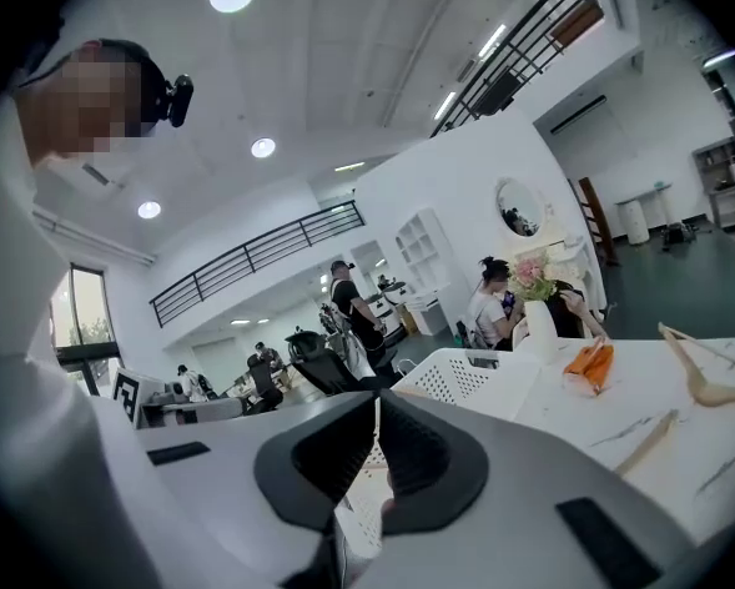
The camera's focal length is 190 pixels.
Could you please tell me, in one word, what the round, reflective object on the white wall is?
Mirror
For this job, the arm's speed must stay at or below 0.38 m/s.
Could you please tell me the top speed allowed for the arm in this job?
0.38 m/s
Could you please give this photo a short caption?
Gripper above a basket in a busy workspace
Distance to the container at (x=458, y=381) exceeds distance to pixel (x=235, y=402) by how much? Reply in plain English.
About 0.23 metres further away.
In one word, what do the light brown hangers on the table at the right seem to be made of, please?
Wood
